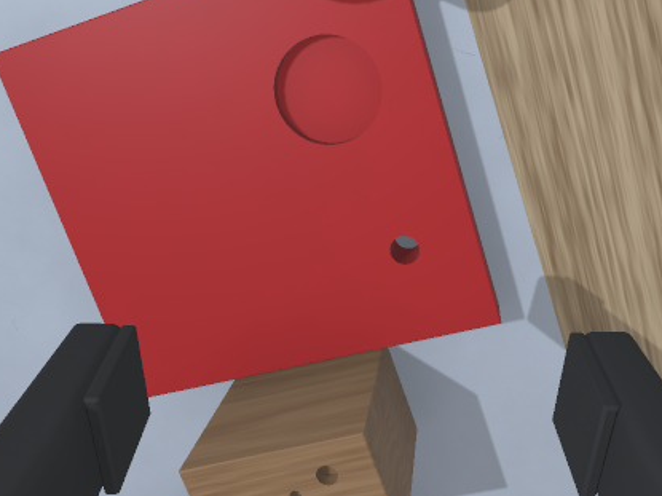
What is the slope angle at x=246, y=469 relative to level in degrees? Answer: 0 degrees.
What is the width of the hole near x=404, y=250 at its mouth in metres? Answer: 0.012 m.
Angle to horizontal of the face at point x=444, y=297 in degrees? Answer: 0 degrees.
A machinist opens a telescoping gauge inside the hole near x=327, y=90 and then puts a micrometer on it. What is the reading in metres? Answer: 0.041 m.
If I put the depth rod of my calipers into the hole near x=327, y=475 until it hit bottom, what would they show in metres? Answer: 0.006 m.
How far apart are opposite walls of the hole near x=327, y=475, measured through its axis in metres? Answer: 0.008 m.
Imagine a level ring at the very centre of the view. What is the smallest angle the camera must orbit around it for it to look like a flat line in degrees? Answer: 67 degrees.
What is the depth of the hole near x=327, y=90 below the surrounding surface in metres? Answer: 0.005 m.
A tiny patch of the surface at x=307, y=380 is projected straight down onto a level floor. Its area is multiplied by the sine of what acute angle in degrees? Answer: 0 degrees.
